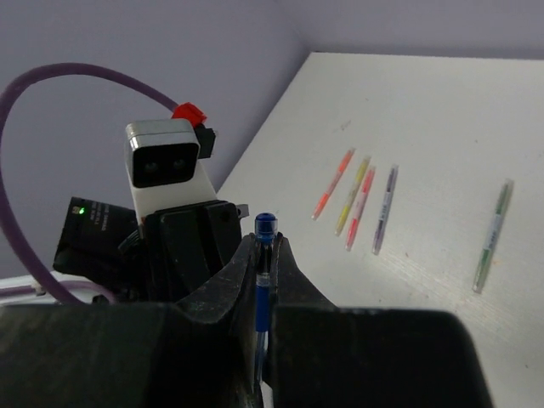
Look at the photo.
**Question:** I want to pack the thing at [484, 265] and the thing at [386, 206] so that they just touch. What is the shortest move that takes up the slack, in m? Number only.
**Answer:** 0.133

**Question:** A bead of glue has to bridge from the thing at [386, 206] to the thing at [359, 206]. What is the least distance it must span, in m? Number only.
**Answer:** 0.029

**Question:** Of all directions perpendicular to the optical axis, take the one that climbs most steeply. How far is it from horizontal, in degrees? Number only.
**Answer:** 48

